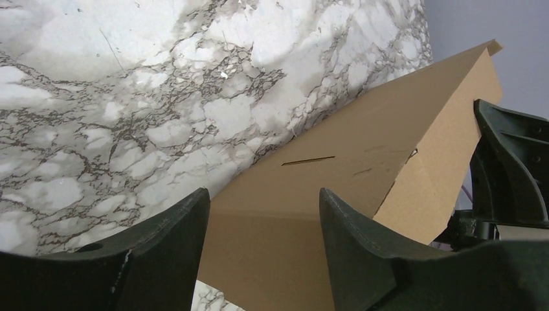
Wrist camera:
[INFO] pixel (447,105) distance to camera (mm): 214
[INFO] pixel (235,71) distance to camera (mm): 295
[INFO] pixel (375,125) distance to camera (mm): 251
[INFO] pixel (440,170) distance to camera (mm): 188
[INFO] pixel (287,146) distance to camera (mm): 329
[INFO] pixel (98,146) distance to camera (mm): 209
